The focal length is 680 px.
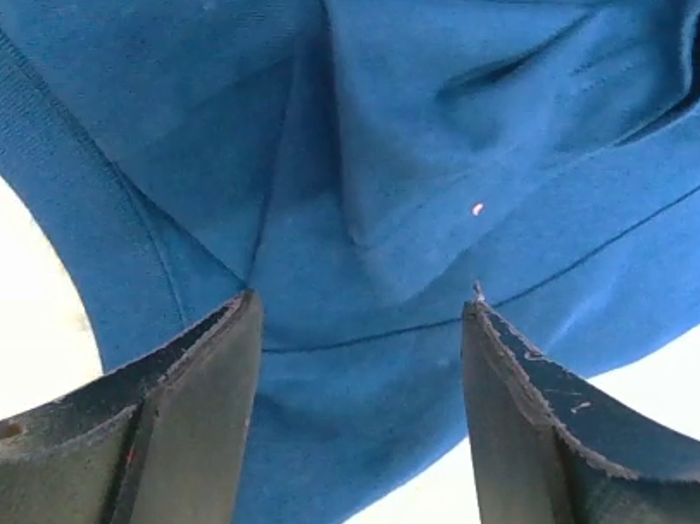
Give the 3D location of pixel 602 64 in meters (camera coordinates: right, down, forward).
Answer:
(0.076, -0.059, 0.195)

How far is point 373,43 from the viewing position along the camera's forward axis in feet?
0.53

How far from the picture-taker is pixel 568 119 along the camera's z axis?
19.9 cm

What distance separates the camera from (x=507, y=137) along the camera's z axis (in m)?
0.18

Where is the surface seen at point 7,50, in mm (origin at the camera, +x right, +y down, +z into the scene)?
(-74, -46, 147)

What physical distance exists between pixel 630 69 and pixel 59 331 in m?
0.18

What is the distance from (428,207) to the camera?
18.9 centimetres

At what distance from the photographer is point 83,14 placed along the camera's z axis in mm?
147

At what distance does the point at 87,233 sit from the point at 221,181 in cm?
3.6

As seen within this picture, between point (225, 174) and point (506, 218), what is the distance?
88 mm

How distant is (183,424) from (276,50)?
4.09 inches

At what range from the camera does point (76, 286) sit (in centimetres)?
17.9

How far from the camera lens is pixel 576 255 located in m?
0.22

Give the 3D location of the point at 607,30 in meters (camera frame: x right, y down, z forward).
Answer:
(0.077, -0.069, 0.194)

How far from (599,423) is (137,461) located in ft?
0.18

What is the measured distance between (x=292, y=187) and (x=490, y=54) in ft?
0.21

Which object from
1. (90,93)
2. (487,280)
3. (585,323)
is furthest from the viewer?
(585,323)

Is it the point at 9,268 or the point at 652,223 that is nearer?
the point at 9,268

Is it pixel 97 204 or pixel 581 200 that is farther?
pixel 581 200

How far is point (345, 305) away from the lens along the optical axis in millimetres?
205

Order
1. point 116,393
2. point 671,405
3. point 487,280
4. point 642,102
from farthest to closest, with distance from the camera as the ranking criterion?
point 671,405 → point 487,280 → point 642,102 → point 116,393

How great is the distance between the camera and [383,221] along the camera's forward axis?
0.18 m
